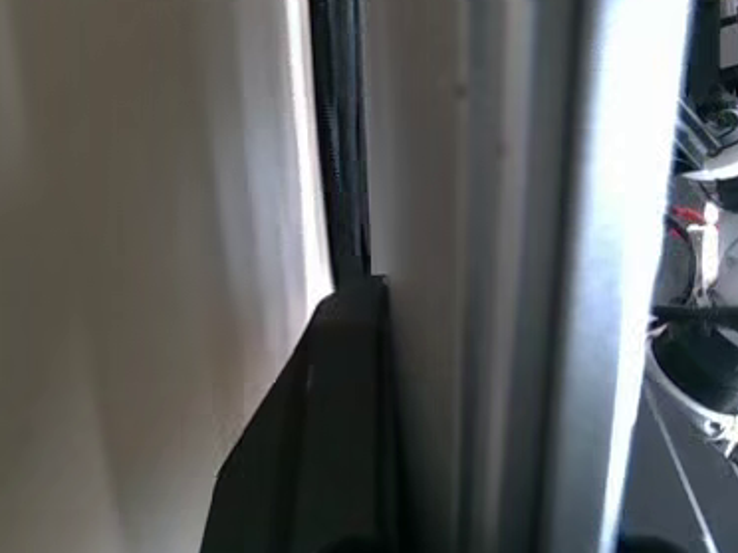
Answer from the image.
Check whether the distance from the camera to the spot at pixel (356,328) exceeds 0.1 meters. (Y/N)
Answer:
N
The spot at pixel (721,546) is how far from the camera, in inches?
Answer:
2.5 inches or so.
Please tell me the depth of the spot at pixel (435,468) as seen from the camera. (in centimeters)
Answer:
Its depth is about 6.2 centimeters.
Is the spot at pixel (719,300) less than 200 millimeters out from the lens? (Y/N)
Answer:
N
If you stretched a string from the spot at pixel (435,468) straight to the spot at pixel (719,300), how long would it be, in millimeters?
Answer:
337 millimeters
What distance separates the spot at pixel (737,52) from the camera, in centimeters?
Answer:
Roughly 28.3 centimeters.
